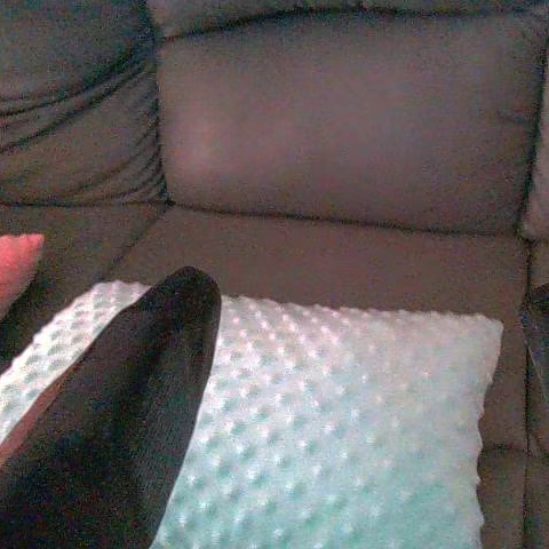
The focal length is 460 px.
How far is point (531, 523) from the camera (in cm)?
34.4
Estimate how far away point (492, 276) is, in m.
0.537
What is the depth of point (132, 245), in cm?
67.1
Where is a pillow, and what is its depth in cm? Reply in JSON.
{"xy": [336, 437], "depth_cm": 30.2}
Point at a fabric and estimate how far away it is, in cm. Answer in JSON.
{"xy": [388, 119], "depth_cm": 55.5}
